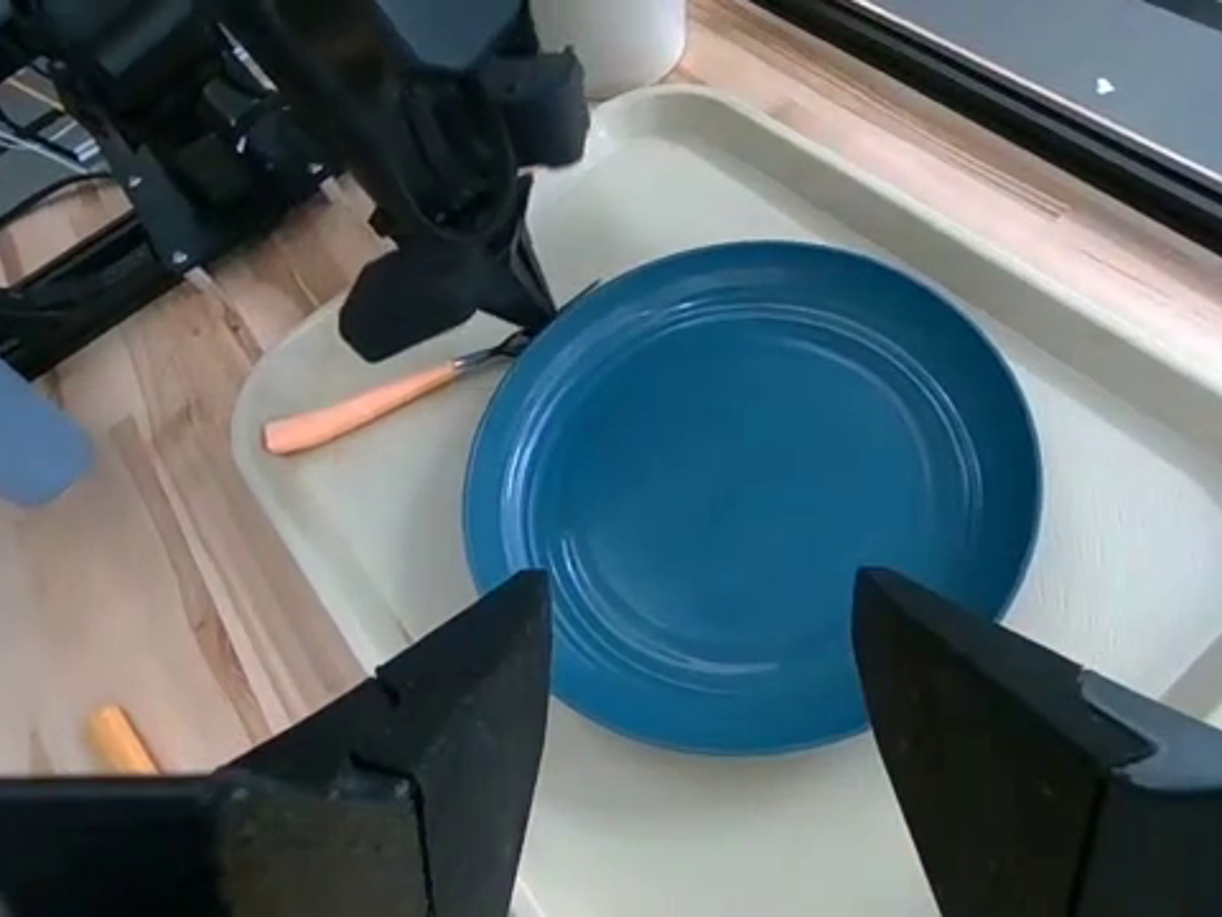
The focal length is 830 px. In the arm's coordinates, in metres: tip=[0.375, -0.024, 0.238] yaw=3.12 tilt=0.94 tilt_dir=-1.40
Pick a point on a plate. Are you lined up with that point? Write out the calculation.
Plate: at (759, 485)
Going straight down, the gripper lands at: (822, 838)
Offset right in the image ≈ -0.010 m
Offset up in the image ≈ 0.147 m
Image right, in the arm's axes = (cos(yaw), sin(yaw)) = (cos(3.12), sin(3.12)) = (-1.000, 0.022)
Image up, in the arm's axes = (-sin(yaw), cos(yaw)) = (-0.022, -1.000)
Move = offset right × image right + offset up × image up = -0.010 × (-1.000, 0.022) + 0.147 × (-0.022, -1.000) = (0.007, -0.147) m
Target = tip + move = (0.375, -0.024) + (0.007, -0.147) = (0.382, -0.171) m
Distance to move = √(0.007² + (-0.147)²) = 0.147 m
Lined up (within 0.02 m)? 0.147 ≥ 0.02, so no
